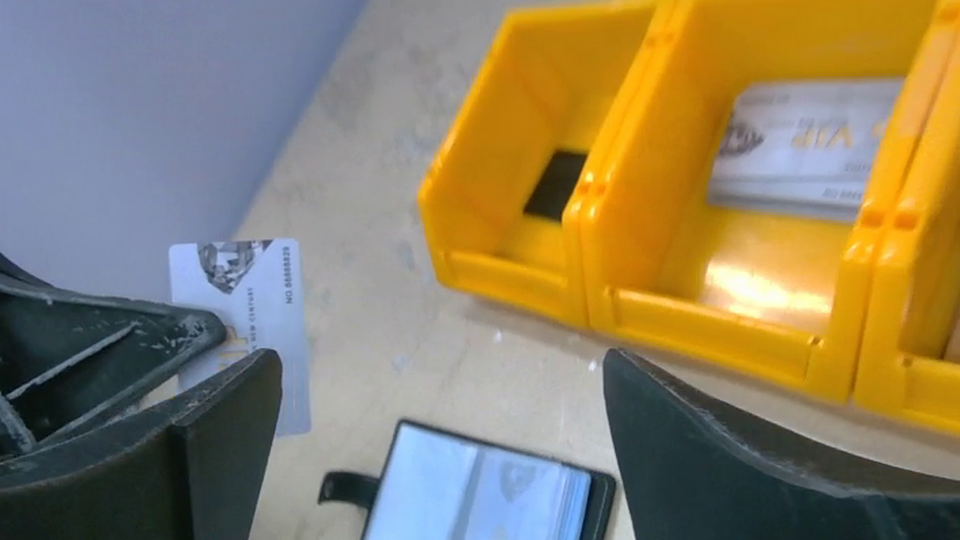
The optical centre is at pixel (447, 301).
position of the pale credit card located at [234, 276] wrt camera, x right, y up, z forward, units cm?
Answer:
(-9.1, 1.0, 25.1)
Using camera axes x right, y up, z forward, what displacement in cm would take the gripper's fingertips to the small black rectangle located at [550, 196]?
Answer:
(7.1, 8.6, 25.1)
